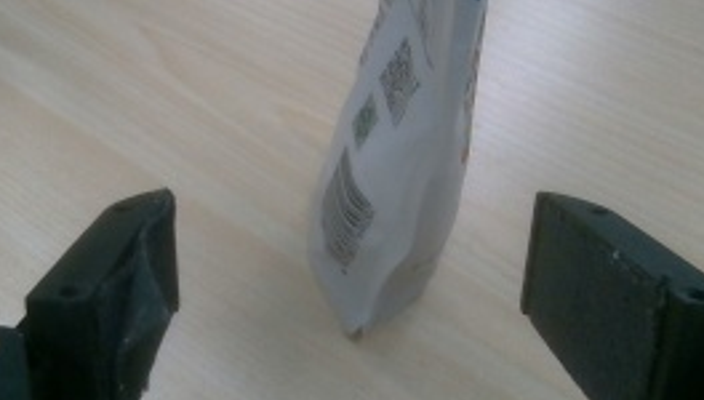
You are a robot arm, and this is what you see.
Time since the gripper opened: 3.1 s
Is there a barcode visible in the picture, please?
Yes, there is a barcode visible.

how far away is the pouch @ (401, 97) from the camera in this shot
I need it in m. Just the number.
0.147

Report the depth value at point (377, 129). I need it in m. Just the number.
0.156

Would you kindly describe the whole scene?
A pale packet with printed codes on its side stands on a light wood-grain surface. Two dark gripper fingers are visible at the left and right edges, with the packet between them.

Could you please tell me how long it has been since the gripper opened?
3.1 seconds

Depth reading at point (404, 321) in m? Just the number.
0.192

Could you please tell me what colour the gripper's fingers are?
The gripper's fingers are black.

